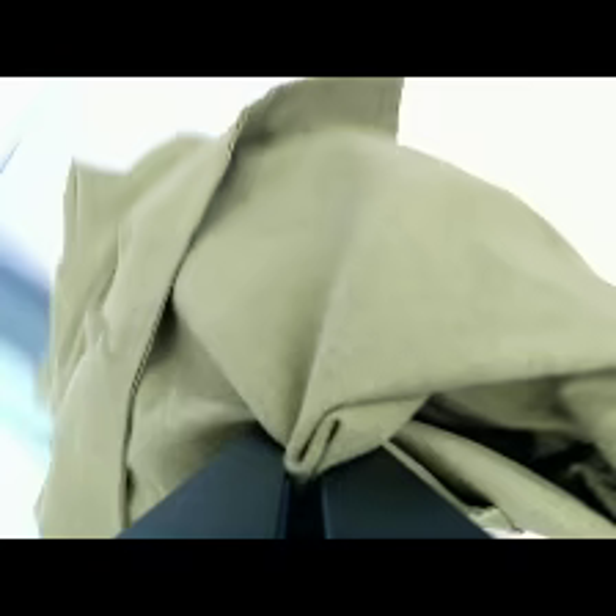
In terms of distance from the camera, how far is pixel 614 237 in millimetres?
431

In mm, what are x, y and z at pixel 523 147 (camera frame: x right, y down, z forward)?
(161, -117, 449)

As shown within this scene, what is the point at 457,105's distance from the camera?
1.520 ft

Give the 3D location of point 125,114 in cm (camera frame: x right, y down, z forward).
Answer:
(-12.4, -15.6, 50.4)

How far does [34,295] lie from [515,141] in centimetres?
35.7

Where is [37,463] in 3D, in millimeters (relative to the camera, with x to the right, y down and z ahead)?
(-174, 101, 459)

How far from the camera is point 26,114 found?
516 mm

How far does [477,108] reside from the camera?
1.510 ft

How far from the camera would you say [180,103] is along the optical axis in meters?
0.50

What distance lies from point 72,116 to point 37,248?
0.356ft

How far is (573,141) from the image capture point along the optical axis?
44.2cm

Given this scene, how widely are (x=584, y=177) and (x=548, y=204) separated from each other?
0.03 metres

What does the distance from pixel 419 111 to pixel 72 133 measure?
0.26 m

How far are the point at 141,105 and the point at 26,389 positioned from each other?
228 millimetres

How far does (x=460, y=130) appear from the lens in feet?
1.51

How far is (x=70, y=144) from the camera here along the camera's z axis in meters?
0.50

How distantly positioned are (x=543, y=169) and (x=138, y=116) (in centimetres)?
29.5

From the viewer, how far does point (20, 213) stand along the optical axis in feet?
1.63
